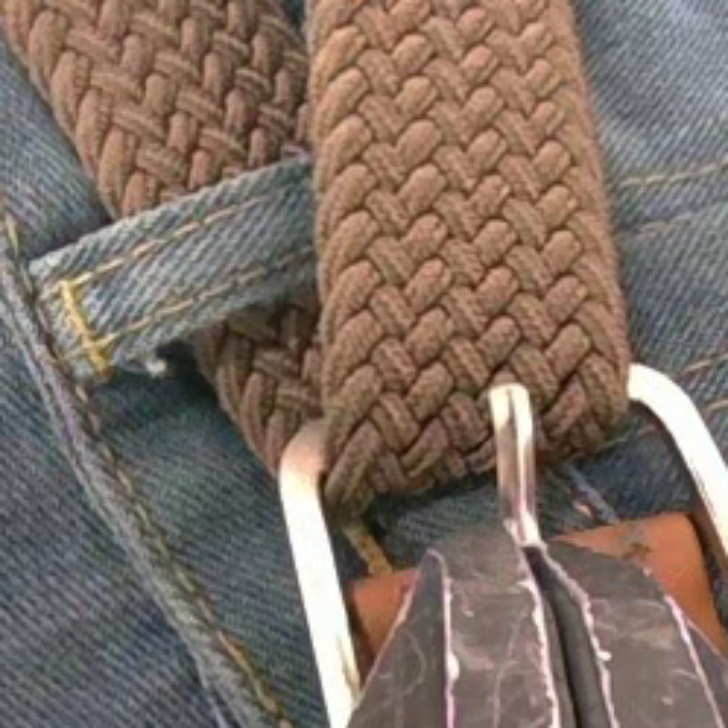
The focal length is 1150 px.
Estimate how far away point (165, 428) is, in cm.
11.1
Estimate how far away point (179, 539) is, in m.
0.107
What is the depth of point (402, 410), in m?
0.099
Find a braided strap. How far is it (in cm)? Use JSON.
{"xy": [466, 235], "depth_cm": 10.6}
